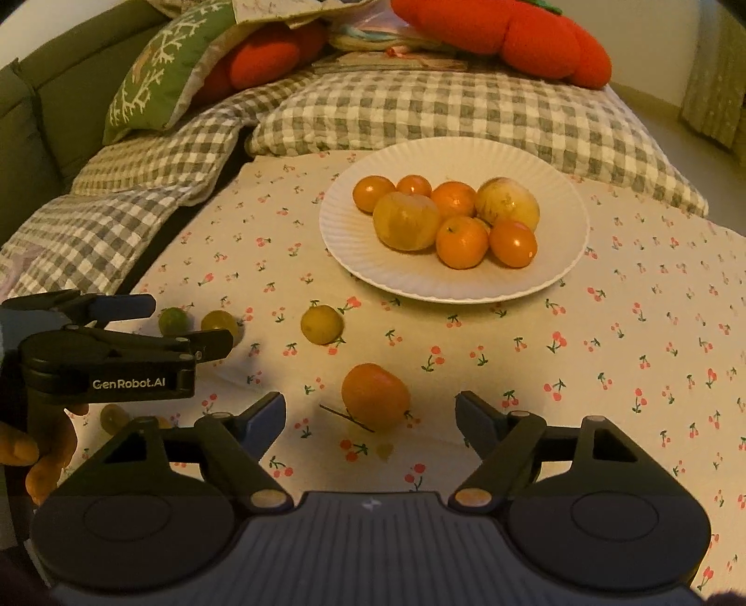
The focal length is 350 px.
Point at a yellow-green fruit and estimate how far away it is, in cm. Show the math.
Position in the image: (322, 325)
Edge pixels: (307, 310), (335, 339)
Span in pixels = sqrt((335 - 307)^2 + (339 - 310)^2) = 40 px
Physical span: about 2.8 cm
Depth = focal length * physical span / span in pixels = 350 * 2.8 / 40 = 24.5 cm
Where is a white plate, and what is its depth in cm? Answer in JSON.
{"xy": [472, 161], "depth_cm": 29.9}
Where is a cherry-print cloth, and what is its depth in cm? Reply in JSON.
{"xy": [638, 339], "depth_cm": 20.4}
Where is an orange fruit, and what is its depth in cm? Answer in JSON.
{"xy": [462, 240], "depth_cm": 22.1}
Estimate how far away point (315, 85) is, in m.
0.421
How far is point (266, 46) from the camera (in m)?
0.444
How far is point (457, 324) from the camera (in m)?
0.235
